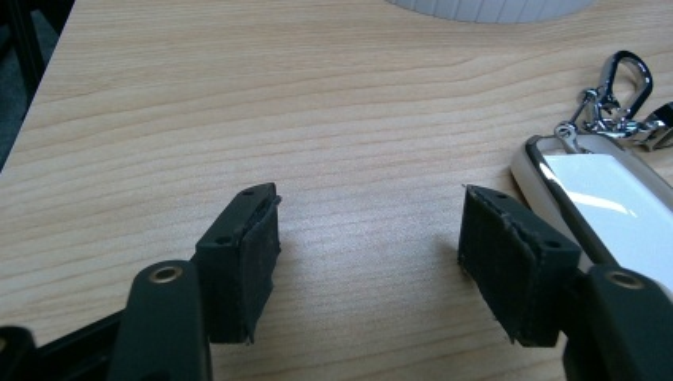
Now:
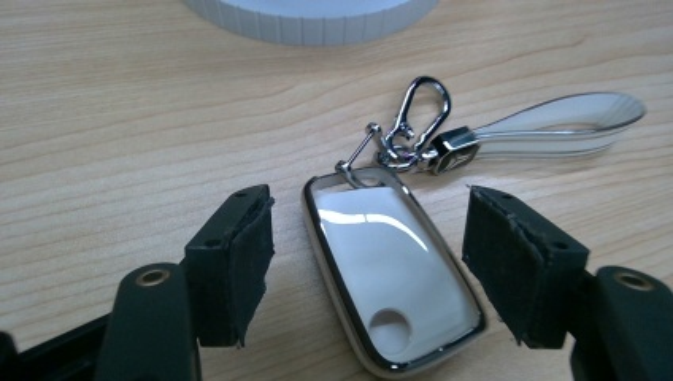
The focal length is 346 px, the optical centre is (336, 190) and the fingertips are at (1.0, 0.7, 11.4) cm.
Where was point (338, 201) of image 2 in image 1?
[565, 164]
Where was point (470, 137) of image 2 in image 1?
out of view
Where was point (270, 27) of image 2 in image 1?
[448, 2]
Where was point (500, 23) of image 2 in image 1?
out of view
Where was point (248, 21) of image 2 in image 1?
out of view
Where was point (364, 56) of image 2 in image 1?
[540, 34]
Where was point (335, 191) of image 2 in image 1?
[557, 154]
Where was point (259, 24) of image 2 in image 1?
[436, 0]
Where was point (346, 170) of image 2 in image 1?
[572, 132]
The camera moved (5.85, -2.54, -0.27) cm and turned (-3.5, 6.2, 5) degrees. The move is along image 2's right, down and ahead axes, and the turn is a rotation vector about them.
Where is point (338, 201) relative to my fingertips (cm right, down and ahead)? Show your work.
Match in image 1: (565, 164)
Lens distortion: small
With the camera's turn undone = (565, 164) rotated by (3.5, -6.2, -5) degrees = (512, 128)
Shift in x = 512 - 338 = 174 px
Pixels from centre = 512 - 336 = 176 px
Depth = (focal length * move right - pixels from centre * move ahead) / shift = (346 * 5.85 - 176 * (-0.27)) / 174 = (2024.1 - (-47.52)) / 174 = 2071.62 / 174 = 11.9 cm
Right of the camera = (x - centre x) * depth / focal length = (338 - 336) * 11.9 / 346 = 0.1 cm
Down from the camera = (y - centre y) * depth / focal length = (201 - 190) * 11.9 / 346 = 0.4 cm
From the fingertips = (right, down, depth) - fingertips = (0.1, 0.4, 11.9) - (1.0, 0.7, 11.4) = (-0.9, -0.3, 0.5) cm
Would closing now pinch that exact spot? maybe
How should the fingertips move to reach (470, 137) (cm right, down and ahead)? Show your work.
Match in image 1: out of view, so can't triangulate
Estimated depth ~ 13.1 cm
Right of the camera = (x - centre x) * depth / focal length = (470 - 336) * 13.1 / 346 = 5.1 cm
Down from the camera = (y - centre y) * depth / focal length = (137 - 190) * 13.1 / 346 = -2.0 cm
From the fingertips = (right, down, depth) - fingertips = (5.1, -2.0, 13.1) - (1.0, 0.7, 11.4) = (4.1, -2.7, 1.7) cm
Would closing now pinch that exact spot? no
